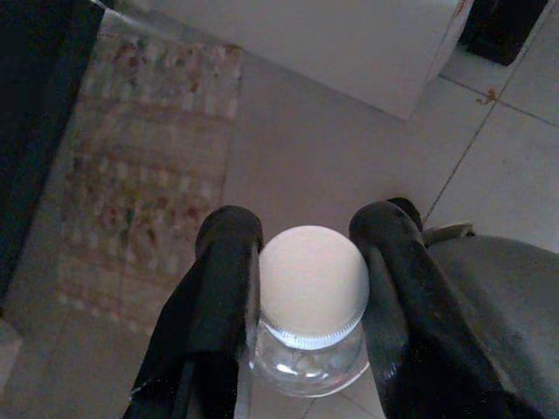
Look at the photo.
**Question:** What's the distance from my viewpoint to the patterned rug at 148,130?
A: 72.7 centimeters B: 45.3 centimeters C: 28.3 centimeters
**Answer:** A

**Question:** How far is the patterned rug at 148,130 to the white cap at 313,270?
A: 72.3 centimeters B: 106.1 centimeters
**Answer:** A

**Question:** Determine the length of the patterned rug at 148,130.
A: 14.5 centimeters B: 29.6 centimeters C: 60.4 centimeters
**Answer:** C

